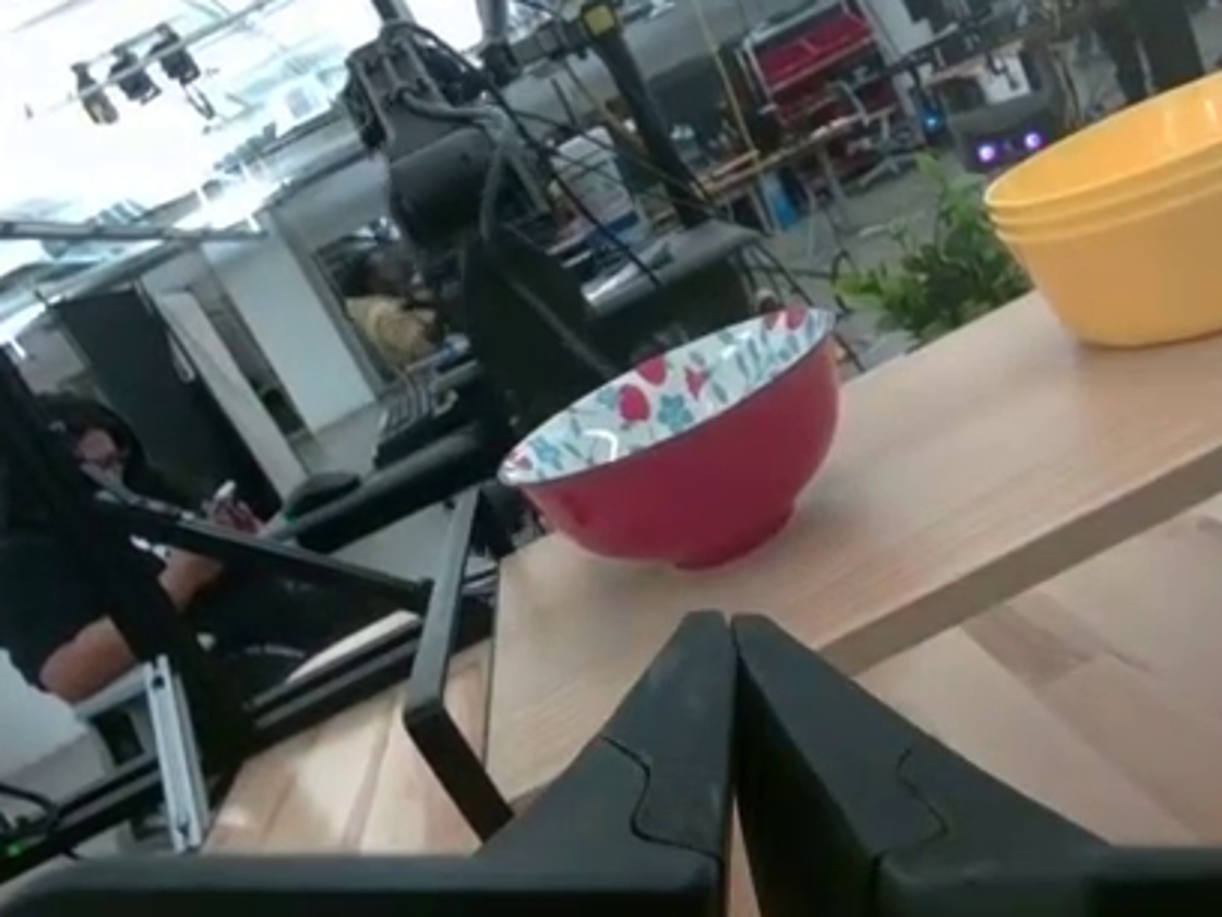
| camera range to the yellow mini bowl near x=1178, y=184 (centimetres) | 27 |
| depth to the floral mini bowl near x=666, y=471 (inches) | 11 |
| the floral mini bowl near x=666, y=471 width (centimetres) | 9 |
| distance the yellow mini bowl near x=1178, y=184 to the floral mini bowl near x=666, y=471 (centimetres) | 17 |
